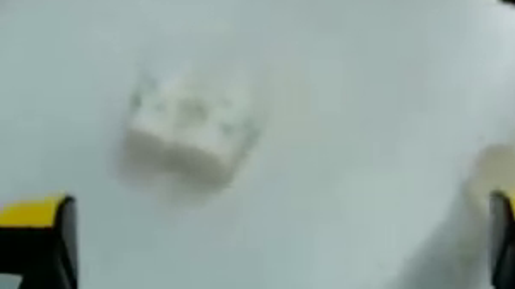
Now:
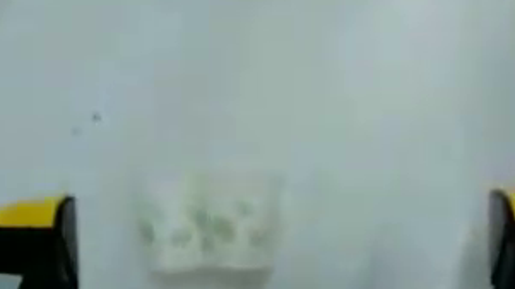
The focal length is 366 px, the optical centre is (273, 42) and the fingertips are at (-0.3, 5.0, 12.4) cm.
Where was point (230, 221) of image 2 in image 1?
[207, 104]
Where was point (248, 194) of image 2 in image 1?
[233, 95]
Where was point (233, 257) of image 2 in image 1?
[201, 138]
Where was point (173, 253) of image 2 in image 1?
[151, 115]
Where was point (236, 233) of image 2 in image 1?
[209, 117]
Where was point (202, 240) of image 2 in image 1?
[178, 120]
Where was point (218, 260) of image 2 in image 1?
[187, 137]
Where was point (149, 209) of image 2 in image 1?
[146, 81]
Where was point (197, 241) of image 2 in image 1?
[173, 118]
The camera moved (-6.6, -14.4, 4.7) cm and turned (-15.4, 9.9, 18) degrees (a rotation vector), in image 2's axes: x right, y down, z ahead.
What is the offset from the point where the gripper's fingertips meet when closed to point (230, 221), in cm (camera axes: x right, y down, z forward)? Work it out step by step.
In image 1: (207, 104)
Lens distortion: too large to triangulate
Estimated depth ≈ 26.7 cm
Right of the camera ≈ -3.5 cm
Down from the camera ≈ 14.4 cm
Offset = (right, down, depth) - fingertips = (-3.5, 14.4, 26.7) - (-0.3, 5.0, 12.4) = (-3.2, 9.4, 14.3) cm
Between the fingers? no
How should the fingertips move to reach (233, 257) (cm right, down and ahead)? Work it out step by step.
In image 1: (201, 138)
Lens distortion: too large to triangulate
Estimated depth ≈ 25.3 cm
Right of the camera ≈ -3.2 cm
Down from the camera ≈ 17.1 cm
Offset = (right, down, depth) - fingertips = (-3.2, 17.1, 25.3) - (-0.3, 5.0, 12.4) = (-2.9, 12.1, 12.9) cm
Between the fingers? no
